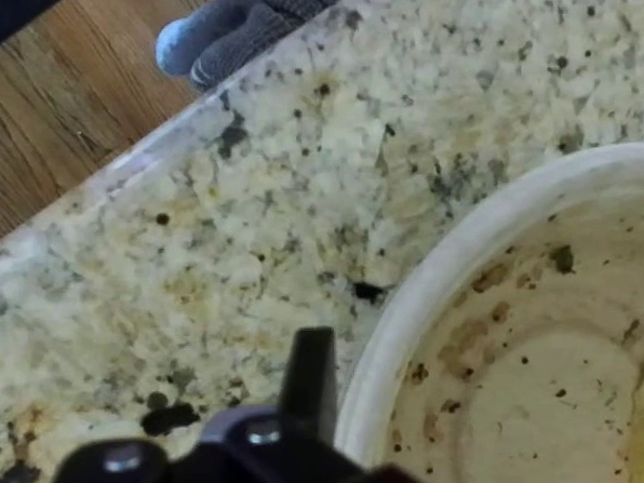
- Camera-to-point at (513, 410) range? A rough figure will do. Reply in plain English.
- The point at (513, 410) is at a depth of 0.27 meters.
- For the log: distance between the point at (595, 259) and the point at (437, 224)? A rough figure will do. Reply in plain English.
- The distance separating the point at (595, 259) and the point at (437, 224) is roughly 0.06 meters.
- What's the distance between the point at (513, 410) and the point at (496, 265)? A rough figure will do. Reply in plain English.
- Straight-line distance, the point at (513, 410) to the point at (496, 265): 0.06 meters.
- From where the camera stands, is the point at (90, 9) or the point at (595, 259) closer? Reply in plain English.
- Depth-wise, of the point at (90, 9) and the point at (595, 259), the nearer is the point at (595, 259).
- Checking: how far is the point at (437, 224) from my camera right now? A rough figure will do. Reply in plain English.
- The camera is separated from the point at (437, 224) by 0.28 meters.
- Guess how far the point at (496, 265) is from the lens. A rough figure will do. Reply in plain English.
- The camera sees the point at (496, 265) at a depth of 0.25 meters.
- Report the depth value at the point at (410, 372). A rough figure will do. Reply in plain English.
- The camera is separated from the point at (410, 372) by 0.26 meters.
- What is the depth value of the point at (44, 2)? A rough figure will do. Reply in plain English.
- The depth of the point at (44, 2) is 1.03 meters.
